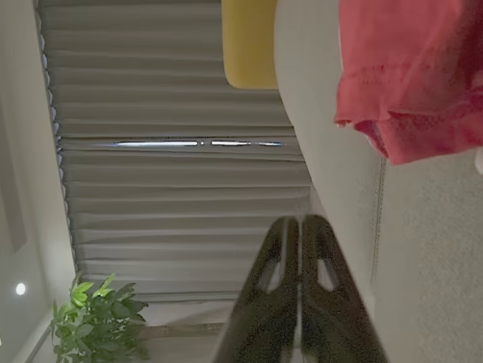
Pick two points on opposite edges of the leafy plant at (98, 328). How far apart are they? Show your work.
Physical size ≈ 65.8 cm
Endpoints: (70, 291), (124, 362)
Size in pixels = √((124 − 70)² + (362 − 291)²) = 89 px
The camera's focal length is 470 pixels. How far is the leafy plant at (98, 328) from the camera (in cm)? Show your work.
Distance = focal length × physical size / size in pixels = 470 × 65.8 / 89 = 347.5 cm
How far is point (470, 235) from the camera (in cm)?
23.5
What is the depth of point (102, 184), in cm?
389.6
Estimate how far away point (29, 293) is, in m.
3.87
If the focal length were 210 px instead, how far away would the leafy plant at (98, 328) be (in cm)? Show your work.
Distance = focal length × physical size / size in pixels = 210 × 65.8 / 89 = 155.3 cm
